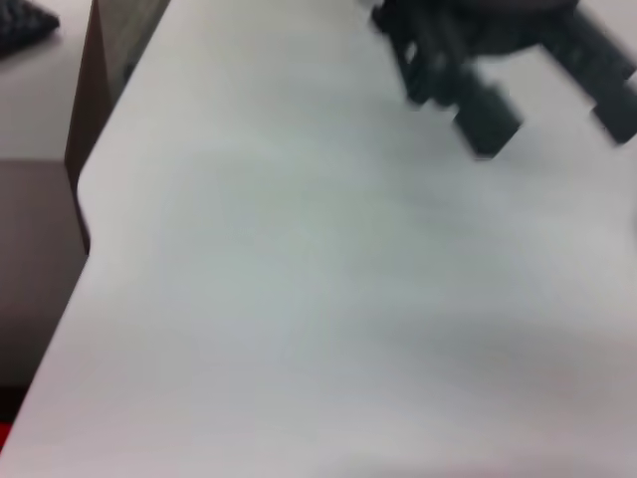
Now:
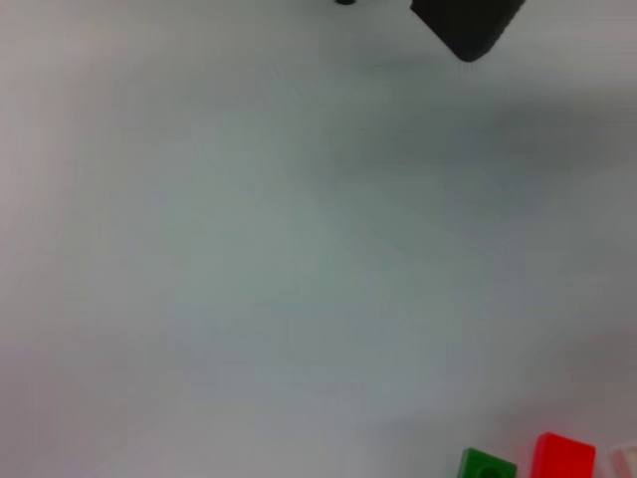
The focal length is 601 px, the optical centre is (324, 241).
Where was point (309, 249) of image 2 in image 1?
[350, 324]
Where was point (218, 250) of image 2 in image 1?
[286, 305]
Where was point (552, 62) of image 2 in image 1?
[552, 258]
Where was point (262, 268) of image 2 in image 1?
[313, 326]
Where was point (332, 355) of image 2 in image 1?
[348, 400]
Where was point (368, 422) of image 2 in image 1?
[361, 454]
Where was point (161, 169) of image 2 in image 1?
[262, 241]
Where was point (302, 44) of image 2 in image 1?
[381, 192]
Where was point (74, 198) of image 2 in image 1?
[197, 240]
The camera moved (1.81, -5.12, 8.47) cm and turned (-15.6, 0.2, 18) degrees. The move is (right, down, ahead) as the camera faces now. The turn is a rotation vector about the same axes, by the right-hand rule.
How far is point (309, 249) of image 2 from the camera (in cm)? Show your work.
Same point in image 1: (350, 324)
Lens distortion: small
Without the rotation = (350, 324) rotated by (15.6, -0.2, -18) degrees = (347, 150)
Parallax in y = 150 - 249 = -99 px
Pixels from centre = 150 - 241 = -91 px
Depth = (focal length · move down - pixels from centre · move ahead) / parallax = (601 · (-5.12) - (-91) · 8.47) / (-99) = (-3077.12 - (-770.77)) / (-99) = -2306.35 / (-99) = 23.3 cm
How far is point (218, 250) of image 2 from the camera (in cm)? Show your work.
Same point in image 1: (286, 305)
Lens distortion: small
Without the rotation = (286, 305) rotated by (15.6, -0.2, -18) degrees = (280, 152)
Parallax in y = 152 - 250 = -98 px
Pixels from centre = 152 - 241 = -89 px
Depth = (focal length · move down - pixels from centre · move ahead) / parallax = (601 · (-5.12) - (-89) · 8.47) / (-98) = (-3077.12 - (-753.83)) / (-98) = -2323.29 / (-98) = 23.7 cm
